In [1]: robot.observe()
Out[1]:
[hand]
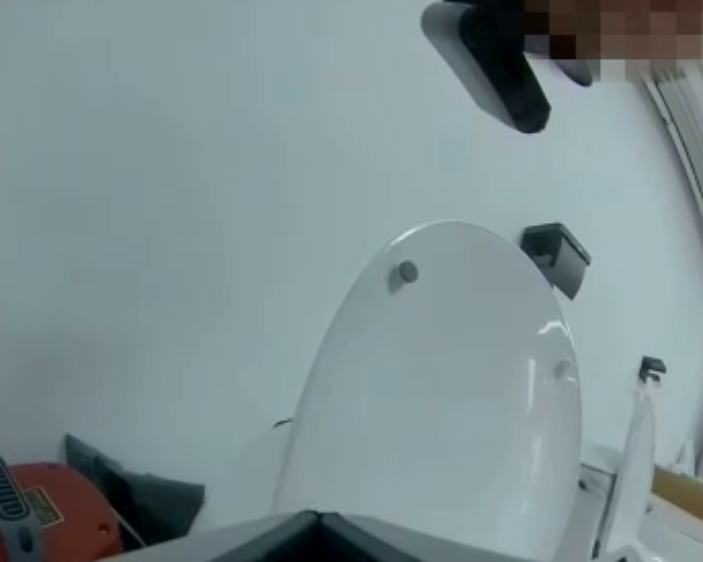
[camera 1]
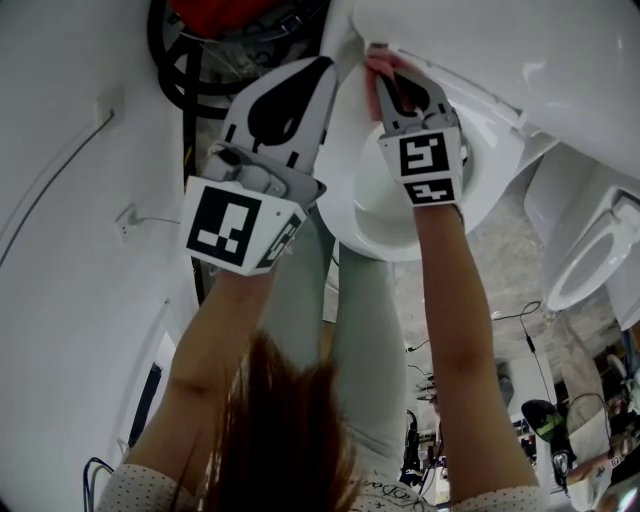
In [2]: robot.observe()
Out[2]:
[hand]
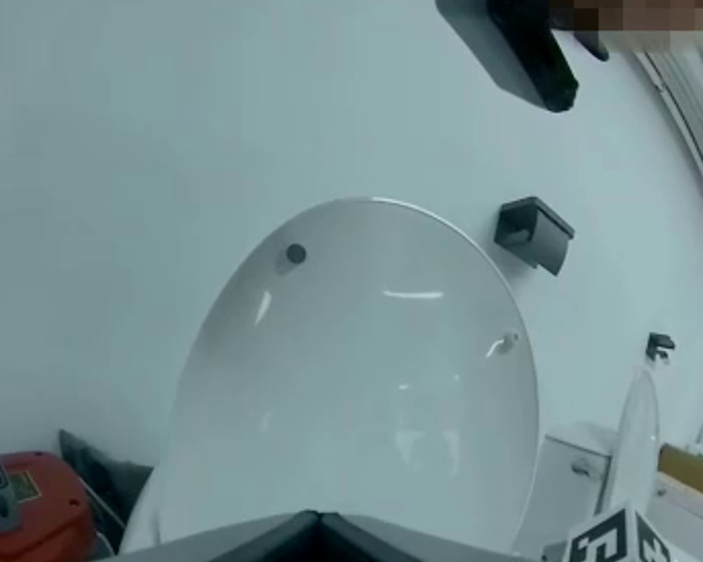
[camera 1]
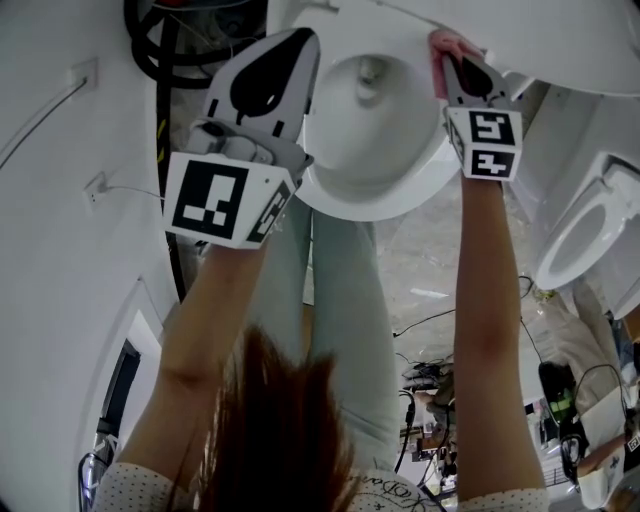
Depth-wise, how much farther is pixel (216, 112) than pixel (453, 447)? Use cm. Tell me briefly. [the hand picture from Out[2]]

by 27.6 centimetres

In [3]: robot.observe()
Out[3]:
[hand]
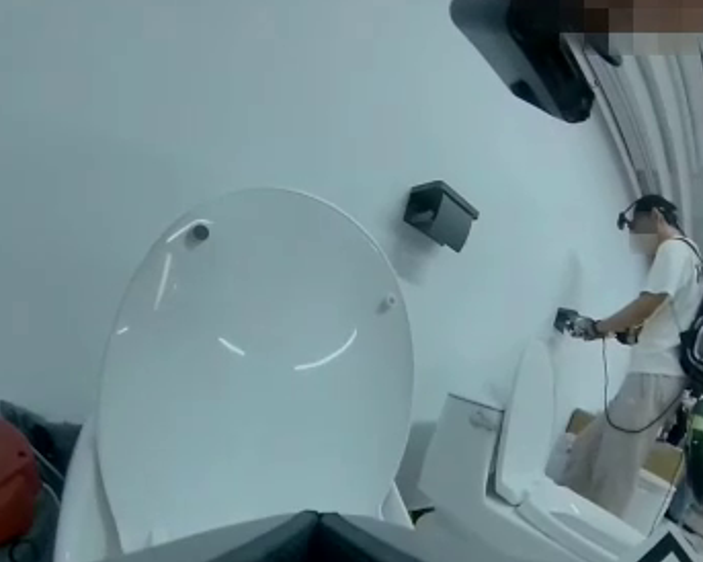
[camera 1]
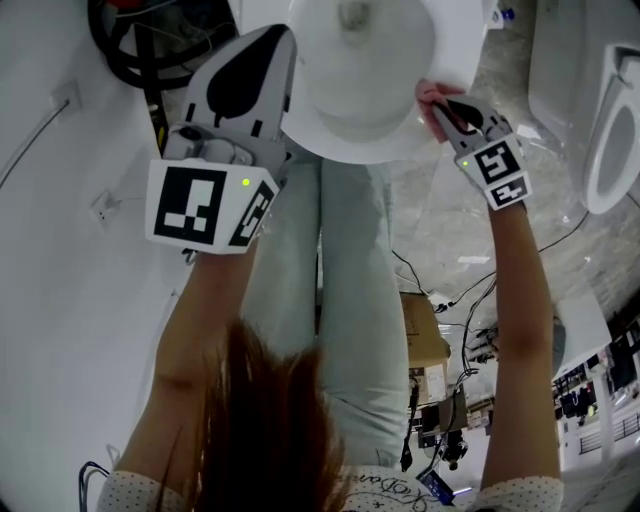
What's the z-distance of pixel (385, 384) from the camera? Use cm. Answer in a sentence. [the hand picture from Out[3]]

It's about 39.7 centimetres away.

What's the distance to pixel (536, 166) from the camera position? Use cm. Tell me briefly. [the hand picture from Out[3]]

126.2 centimetres, roughly.

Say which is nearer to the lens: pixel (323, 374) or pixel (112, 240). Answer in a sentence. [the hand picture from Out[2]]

Pixel (323, 374) is nearer.

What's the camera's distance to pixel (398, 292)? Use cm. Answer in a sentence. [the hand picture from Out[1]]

It's about 21.4 centimetres away.

